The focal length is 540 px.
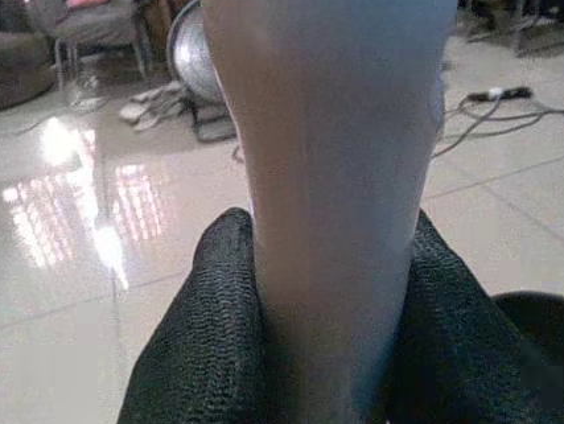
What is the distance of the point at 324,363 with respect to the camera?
0.07m

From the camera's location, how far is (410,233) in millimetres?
66

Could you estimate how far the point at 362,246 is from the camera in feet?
0.20

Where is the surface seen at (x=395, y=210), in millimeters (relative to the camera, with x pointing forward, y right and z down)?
(62, 13, 0)

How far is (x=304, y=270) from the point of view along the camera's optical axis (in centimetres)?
6.3

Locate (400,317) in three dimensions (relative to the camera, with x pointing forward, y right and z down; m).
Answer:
(0.069, 0.015, 0.014)

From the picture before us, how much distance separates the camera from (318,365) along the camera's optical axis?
0.225ft

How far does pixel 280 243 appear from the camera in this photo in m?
0.06

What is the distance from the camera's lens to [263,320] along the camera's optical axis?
0.217 feet

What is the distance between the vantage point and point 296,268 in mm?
63

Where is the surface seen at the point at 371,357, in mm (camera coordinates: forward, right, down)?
(69, 11, 18)

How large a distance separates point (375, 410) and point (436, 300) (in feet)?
0.07

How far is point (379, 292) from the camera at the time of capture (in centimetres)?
6.4
